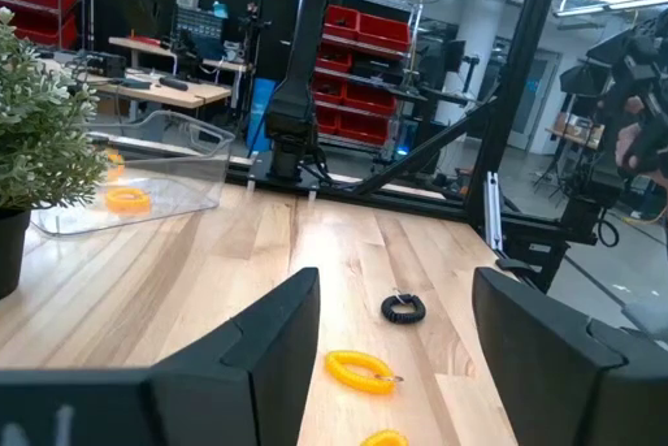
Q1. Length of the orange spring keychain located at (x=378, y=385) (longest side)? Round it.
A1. It comes to about 0.06 m.

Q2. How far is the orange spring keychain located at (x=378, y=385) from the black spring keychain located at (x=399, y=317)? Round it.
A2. Just about 0.11 m.

